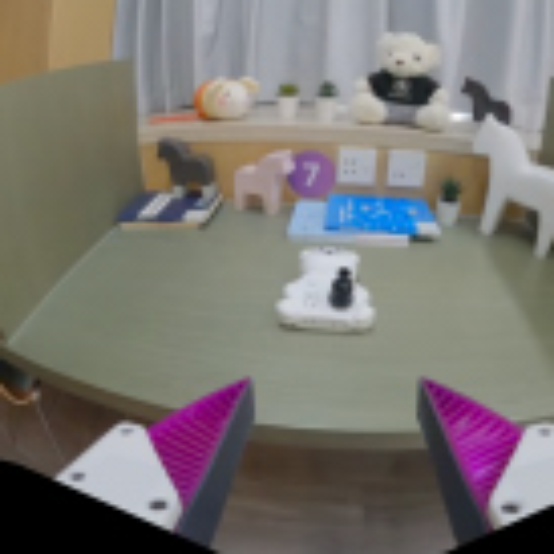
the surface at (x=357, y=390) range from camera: 39.8 cm
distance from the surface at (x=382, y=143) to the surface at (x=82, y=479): 80.4 cm
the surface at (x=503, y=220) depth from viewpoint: 75.5 cm
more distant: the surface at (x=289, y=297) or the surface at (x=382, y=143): The surface at (x=382, y=143)
